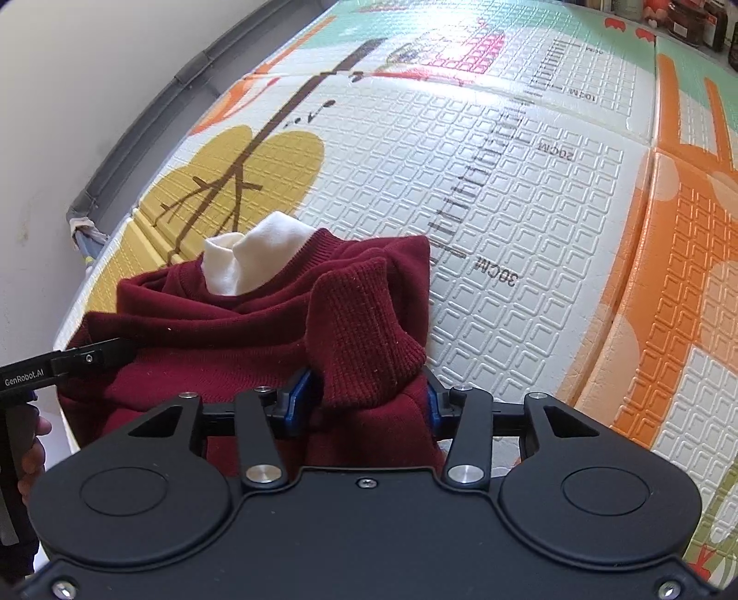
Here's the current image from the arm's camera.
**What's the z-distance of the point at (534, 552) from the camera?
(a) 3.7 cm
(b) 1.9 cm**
(a) 3.7 cm

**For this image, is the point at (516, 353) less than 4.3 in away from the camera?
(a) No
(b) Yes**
(a) No

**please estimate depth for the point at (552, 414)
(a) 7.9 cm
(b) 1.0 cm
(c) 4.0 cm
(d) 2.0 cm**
(a) 7.9 cm

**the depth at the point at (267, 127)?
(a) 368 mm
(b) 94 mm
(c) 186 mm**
(a) 368 mm

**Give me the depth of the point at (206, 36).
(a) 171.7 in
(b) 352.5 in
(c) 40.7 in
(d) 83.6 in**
(c) 40.7 in

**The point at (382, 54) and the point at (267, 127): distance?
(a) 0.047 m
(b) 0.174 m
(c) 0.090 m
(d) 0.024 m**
(b) 0.174 m

